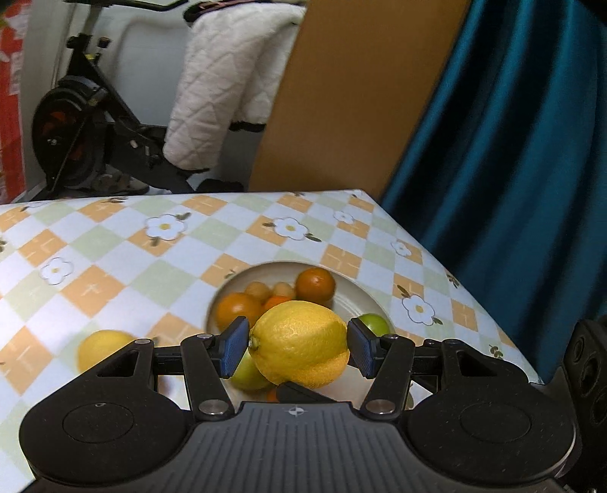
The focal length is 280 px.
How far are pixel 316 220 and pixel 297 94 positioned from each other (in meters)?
0.283

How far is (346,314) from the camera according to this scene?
12.45 inches

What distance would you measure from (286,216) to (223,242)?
12.9cm

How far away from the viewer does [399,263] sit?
446 mm

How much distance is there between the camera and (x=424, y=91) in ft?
1.635

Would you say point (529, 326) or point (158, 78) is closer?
point (529, 326)

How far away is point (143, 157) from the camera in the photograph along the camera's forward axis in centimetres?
86.0

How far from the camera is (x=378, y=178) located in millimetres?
642

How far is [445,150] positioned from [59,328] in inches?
28.49

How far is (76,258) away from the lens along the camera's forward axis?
255mm

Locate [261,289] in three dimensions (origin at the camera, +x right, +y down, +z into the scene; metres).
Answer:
(-0.036, 0.032, 0.278)

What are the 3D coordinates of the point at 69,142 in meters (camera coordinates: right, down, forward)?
(-0.918, -0.462, 0.790)

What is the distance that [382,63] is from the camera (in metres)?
0.466

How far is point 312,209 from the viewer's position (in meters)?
0.493

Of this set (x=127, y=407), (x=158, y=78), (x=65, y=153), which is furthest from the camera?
(x=158, y=78)

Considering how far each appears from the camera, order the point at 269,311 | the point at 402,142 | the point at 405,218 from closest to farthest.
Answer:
the point at 269,311 → the point at 402,142 → the point at 405,218

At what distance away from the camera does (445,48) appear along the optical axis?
0.425 metres

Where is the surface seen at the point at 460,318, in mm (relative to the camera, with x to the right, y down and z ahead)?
(254, 96, 385)

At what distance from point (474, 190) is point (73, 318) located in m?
0.685

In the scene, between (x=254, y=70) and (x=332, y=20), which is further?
(x=254, y=70)

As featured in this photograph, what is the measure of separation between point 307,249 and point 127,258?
0.240m

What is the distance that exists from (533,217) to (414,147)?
30.8 centimetres

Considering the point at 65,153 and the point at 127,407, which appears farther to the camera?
the point at 65,153
